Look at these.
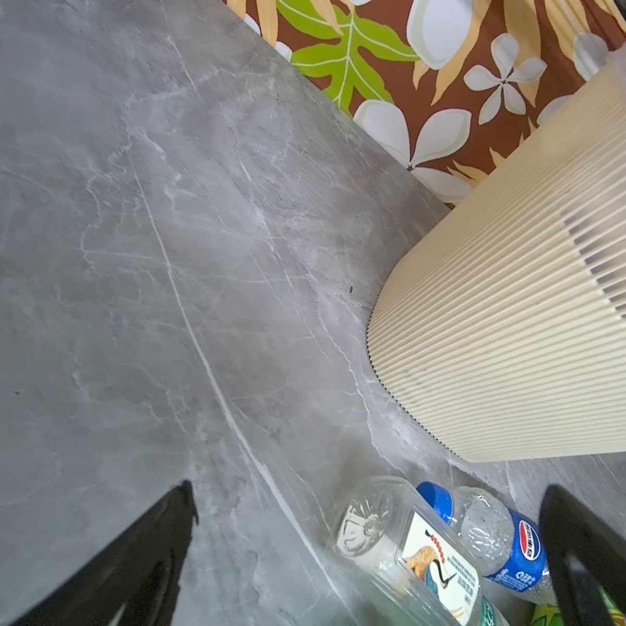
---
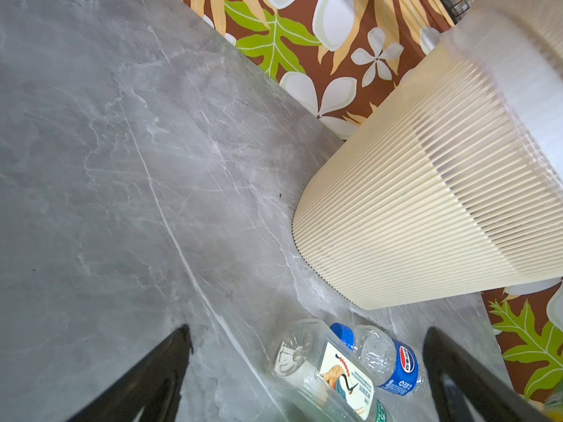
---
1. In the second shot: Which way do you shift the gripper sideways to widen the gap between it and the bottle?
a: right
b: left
b
